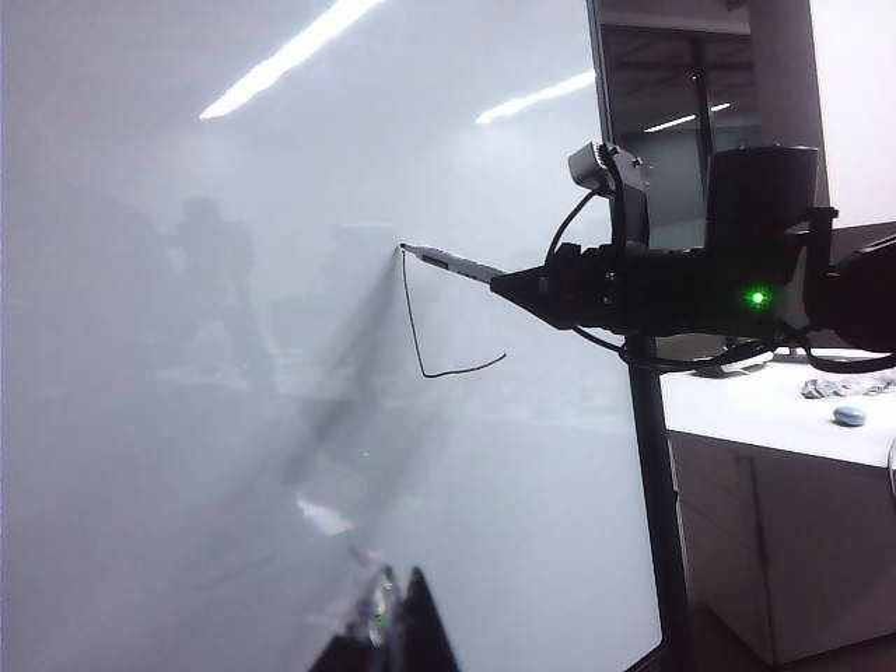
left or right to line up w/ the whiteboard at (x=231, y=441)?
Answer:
left
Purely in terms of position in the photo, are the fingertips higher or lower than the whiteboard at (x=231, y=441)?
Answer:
lower
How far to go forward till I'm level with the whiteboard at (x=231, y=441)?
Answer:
about 0.293 m
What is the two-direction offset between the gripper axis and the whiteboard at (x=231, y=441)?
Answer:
left 0.155 m and down 0.204 m
